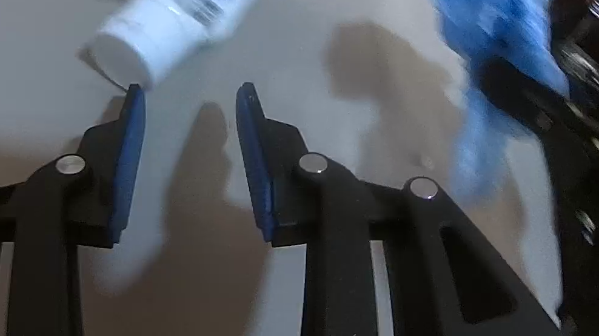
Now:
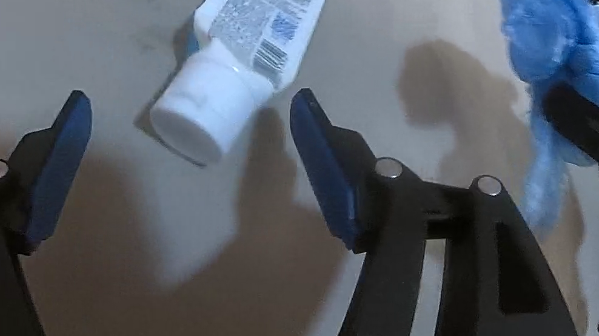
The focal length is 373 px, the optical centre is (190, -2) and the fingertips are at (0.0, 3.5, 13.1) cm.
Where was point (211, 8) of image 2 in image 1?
out of view
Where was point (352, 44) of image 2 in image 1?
[288, 17]
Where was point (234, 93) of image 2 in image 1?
[168, 27]
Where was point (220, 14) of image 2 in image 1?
out of view
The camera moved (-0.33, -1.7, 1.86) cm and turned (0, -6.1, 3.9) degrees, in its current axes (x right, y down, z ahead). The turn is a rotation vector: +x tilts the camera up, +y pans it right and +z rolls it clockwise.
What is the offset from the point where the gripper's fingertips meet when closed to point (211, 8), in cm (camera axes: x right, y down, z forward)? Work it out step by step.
Same point in image 1: out of view, so can't triangulate
Depth by eye ≈ 14.2 cm
Right of the camera = (x - centre x) * depth / focal length = (211 - 190) * 14.2 / 373 = 0.8 cm
Down from the camera = (y - centre y) * depth / focal length = (8 - (-2)) * 14.2 / 373 = 0.4 cm
From the fingertips = (right, down, depth) - fingertips = (0.8, 0.4, 14.2) - (0.0, 3.5, 13.1) = (0.8, -3.1, 1.1) cm
Would the fingertips close on that exact spot? no
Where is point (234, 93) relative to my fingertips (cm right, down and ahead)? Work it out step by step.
Same point in image 1: (168, 27)
Lens distortion: small
With the camera's turn undone = (168, 27) rotated by (0, 6.1, -3.9) degrees = (210, 27)
Parallax in y = 27 - 93 = -66 px
Pixels from centre = 27 - (-2) = 29 px
Depth = (focal length * move down - pixels from centre * move ahead) / parallax = (373 * (-1.7) - 29 * 1.86) / (-66) = (-634.1 - 53.94) / (-66) = -688.04 / (-66) = 10.4 cm
Right of the camera = (x - centre x) * depth / focal length = (234 - 190) * 10.4 / 373 = 1.2 cm
Down from the camera = (y - centre y) * depth / focal length = (93 - (-2)) * 10.4 / 373 = 2.6 cm
From the fingertips = (right, down, depth) - fingertips = (1.2, 2.6, 10.4) - (0.0, 3.5, 13.1) = (1.2, -0.9, -2.7) cm
Would the fingertips close on that exact spot? maybe
